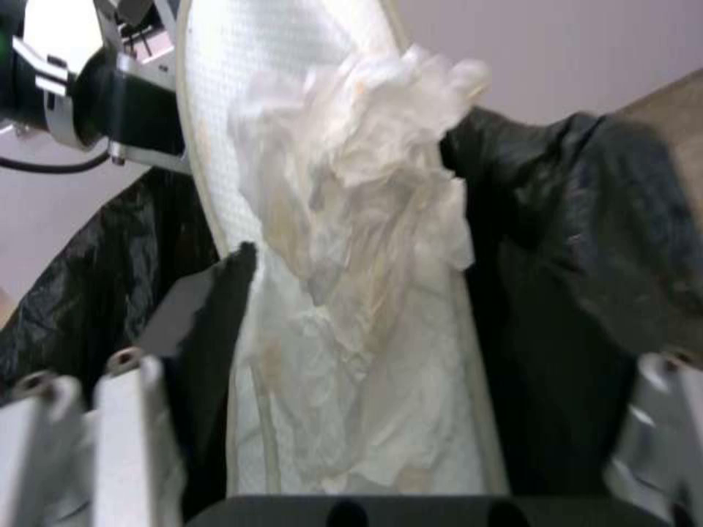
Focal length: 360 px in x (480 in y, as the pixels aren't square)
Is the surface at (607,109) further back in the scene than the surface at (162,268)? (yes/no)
Yes.
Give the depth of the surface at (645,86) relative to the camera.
79.2 centimeters.
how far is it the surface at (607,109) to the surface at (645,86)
9.0 centimeters.
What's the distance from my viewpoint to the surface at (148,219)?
20.3 centimeters.
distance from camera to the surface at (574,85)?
75.5 centimeters.
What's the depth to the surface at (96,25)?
18.2 centimeters.
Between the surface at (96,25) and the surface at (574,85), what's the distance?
85.2 centimeters.
